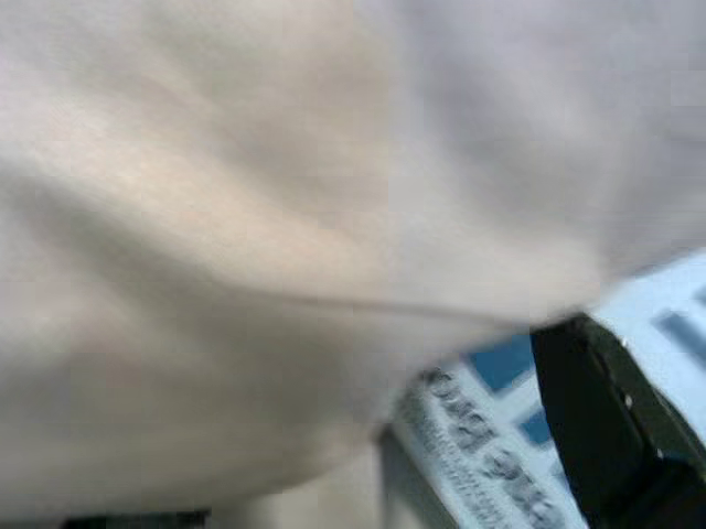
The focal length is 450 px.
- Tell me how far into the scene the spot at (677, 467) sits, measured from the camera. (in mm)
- Roughly 64 millimeters.
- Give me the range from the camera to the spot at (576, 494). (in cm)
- I'd say 7.8 centimeters.
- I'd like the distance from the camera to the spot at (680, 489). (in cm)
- It's roughly 7.0 centimeters from the lens.
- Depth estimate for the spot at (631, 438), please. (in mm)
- Roughly 67 millimeters.
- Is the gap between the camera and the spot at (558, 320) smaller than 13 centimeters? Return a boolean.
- true
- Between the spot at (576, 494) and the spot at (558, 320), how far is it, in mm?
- It comes to 31 millimeters.
